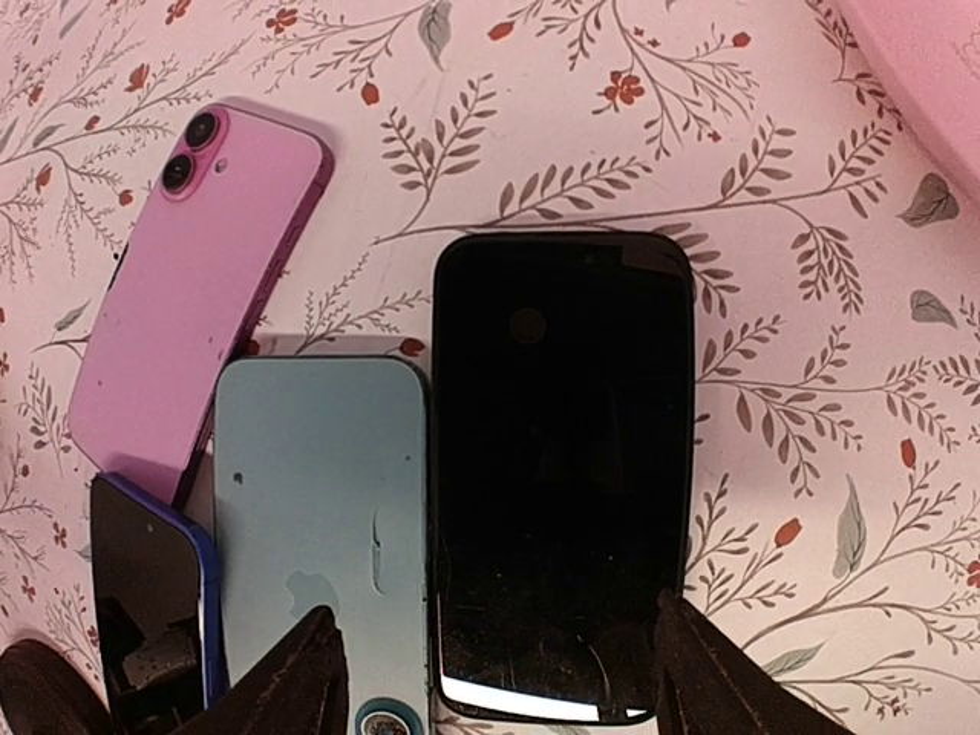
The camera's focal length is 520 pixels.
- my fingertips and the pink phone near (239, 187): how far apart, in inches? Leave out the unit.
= 6.1
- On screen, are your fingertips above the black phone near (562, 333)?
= no
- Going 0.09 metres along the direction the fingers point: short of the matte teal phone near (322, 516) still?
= no
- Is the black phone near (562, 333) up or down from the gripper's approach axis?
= up
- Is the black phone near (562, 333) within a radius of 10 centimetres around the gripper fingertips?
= yes
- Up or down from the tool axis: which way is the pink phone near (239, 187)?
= up
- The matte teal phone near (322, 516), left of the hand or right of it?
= left
